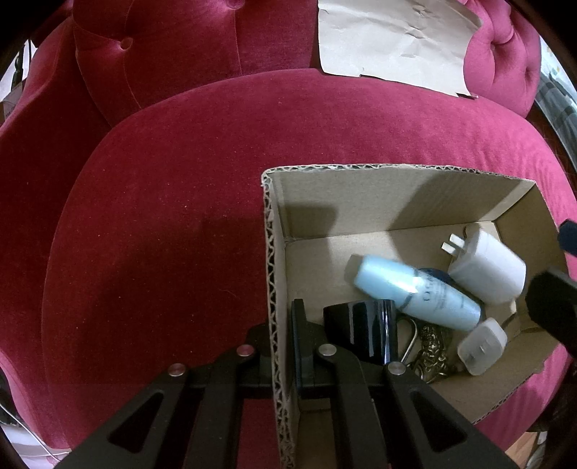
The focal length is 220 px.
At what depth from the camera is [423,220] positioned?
13.1cm

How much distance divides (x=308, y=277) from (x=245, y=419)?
0.10 metres

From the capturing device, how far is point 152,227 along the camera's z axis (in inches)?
6.17

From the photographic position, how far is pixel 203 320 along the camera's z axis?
0.13 m

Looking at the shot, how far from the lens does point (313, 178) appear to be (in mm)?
91

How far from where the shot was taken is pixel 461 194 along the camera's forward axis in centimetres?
10.2

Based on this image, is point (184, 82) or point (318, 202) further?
point (184, 82)

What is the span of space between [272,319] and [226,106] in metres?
0.24

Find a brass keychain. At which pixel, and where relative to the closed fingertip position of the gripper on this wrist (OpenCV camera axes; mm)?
(433, 350), offset (93, 28, -25)

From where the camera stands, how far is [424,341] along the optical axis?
0.11 m

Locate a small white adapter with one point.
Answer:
(481, 346)

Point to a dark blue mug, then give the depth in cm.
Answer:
(361,332), 9.1 cm

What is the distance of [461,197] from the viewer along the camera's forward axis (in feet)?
0.34

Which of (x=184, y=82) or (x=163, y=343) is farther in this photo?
(x=184, y=82)

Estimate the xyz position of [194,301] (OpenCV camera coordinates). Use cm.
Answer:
(-5.9, 3.3, 13.3)

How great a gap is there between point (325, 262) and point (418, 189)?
0.234ft

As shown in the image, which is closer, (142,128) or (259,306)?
(259,306)

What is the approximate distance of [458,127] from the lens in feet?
0.61

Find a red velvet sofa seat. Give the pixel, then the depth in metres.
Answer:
(162,217), 0.160 metres

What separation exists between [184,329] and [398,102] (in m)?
0.31

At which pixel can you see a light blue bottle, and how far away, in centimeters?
[415,292], 10.2 centimeters

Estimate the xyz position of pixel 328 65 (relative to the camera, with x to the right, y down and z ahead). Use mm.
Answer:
(59, -246, 220)

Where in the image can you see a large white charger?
[490,267]
